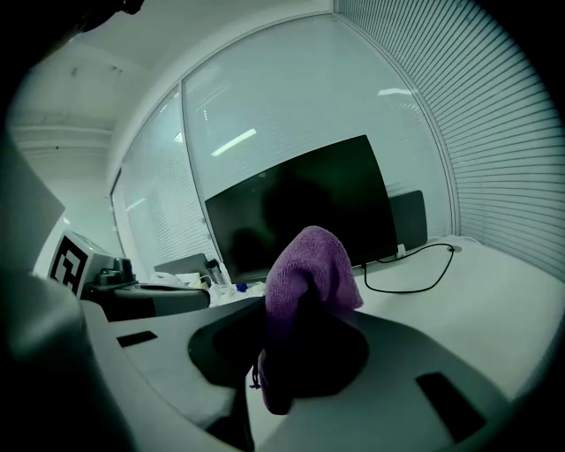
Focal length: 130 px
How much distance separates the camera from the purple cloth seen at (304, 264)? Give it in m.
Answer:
Around 0.087 m.
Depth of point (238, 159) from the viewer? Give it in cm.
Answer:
61.5 cm from the camera.
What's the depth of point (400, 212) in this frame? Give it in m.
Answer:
It's roughly 0.444 m from the lens.
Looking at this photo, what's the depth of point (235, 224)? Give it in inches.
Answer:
About 19.3 in.
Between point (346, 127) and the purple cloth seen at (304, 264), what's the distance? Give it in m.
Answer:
0.667 m
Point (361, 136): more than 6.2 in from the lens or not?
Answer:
Yes
